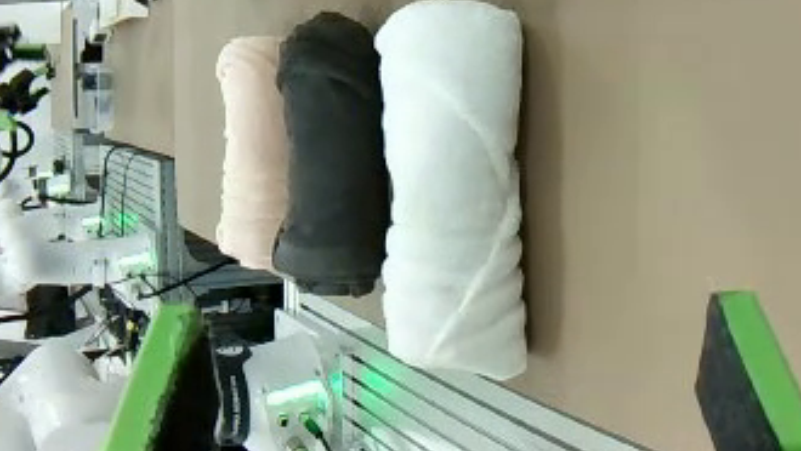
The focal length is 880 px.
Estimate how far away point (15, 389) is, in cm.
92.7
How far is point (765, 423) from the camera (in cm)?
11.9
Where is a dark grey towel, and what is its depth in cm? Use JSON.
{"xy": [331, 246], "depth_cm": 62.6}
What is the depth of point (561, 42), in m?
0.49
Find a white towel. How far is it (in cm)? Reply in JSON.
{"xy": [455, 311], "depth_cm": 46.6}
